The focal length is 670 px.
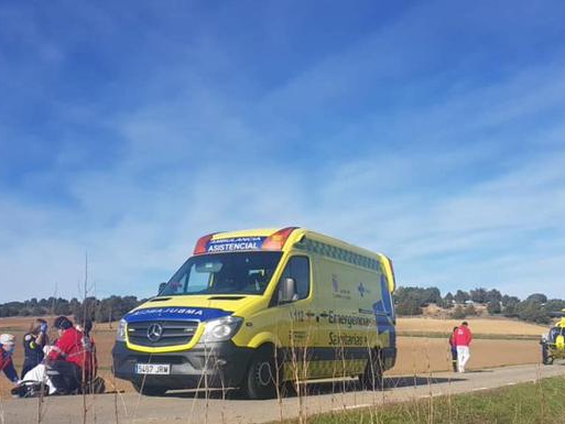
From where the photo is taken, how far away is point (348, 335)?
12432mm

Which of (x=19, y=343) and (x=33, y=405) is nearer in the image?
(x=33, y=405)

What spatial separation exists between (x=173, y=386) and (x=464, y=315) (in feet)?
25.4

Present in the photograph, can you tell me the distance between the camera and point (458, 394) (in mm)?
10512

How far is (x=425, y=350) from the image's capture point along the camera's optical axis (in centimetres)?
697

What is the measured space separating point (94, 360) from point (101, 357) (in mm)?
29290

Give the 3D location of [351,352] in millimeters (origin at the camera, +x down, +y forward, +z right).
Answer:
(2591, 12353, 1274)

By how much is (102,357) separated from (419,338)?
1070 inches

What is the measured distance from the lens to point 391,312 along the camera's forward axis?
15400mm

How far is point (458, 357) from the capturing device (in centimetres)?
2144

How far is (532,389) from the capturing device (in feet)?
38.4

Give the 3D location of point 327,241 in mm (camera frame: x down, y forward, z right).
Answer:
(553, 12455, 836)

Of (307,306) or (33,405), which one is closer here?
(33,405)

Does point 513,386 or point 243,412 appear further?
point 513,386

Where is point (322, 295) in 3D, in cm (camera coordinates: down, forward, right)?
(145, 1163, 69)

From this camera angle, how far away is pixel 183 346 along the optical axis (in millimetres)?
9191

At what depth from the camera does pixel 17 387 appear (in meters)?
11.2

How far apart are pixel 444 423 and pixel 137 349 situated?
4416 mm

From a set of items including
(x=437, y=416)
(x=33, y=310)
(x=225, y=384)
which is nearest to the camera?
(x=33, y=310)

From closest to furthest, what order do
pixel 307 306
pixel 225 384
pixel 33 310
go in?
pixel 33 310 → pixel 225 384 → pixel 307 306

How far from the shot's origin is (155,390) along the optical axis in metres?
10.6

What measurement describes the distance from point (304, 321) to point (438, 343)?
1513 centimetres

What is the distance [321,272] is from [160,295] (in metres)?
2.79
